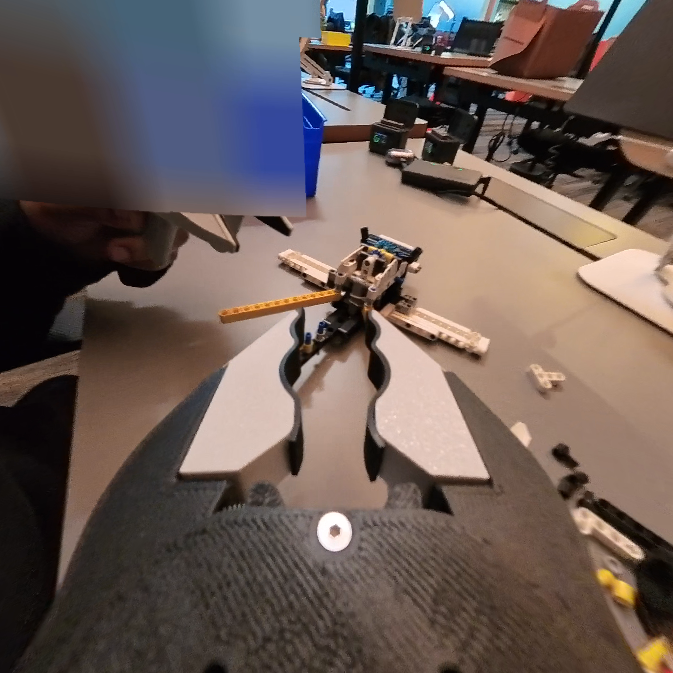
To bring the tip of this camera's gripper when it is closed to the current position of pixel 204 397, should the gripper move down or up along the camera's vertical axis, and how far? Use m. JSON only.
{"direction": "down", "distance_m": 0.032}

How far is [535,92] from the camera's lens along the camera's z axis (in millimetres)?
1413

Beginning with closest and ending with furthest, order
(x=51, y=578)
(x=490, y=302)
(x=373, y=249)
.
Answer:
(x=51, y=578) < (x=373, y=249) < (x=490, y=302)

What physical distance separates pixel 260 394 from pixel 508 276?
0.360 metres

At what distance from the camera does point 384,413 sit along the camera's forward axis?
0.077 metres

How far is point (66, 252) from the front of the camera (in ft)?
0.677

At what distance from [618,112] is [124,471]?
473 mm

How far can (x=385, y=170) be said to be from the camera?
56.4cm

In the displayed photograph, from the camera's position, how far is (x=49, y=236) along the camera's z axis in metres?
0.196

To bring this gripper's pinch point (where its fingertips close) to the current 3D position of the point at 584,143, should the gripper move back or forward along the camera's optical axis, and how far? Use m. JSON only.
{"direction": "forward", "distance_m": 1.382}

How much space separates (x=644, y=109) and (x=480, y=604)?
17.25 inches

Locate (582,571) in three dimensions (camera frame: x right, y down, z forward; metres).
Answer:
(0.042, 0.040, 0.049)

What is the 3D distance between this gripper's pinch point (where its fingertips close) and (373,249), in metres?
0.122

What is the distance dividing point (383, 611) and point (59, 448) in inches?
10.48

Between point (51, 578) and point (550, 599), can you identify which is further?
point (51, 578)

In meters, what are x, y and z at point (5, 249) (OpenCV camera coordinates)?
(-0.227, -0.059, 0.193)

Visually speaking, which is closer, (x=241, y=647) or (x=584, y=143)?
(x=241, y=647)

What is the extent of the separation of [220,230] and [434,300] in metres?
0.231

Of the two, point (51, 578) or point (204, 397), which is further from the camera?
point (51, 578)

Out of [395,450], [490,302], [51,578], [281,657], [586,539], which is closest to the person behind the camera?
[281,657]

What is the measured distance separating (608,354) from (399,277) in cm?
21.1

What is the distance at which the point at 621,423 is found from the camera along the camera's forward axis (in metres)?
0.218

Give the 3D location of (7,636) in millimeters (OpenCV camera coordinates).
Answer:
(-145, 132, 124)

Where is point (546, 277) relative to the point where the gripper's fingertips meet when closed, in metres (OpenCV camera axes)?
(0.260, -0.059, 0.197)

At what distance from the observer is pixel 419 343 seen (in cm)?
26.1

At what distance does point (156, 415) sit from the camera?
197mm

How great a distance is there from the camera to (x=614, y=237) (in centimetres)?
43.7
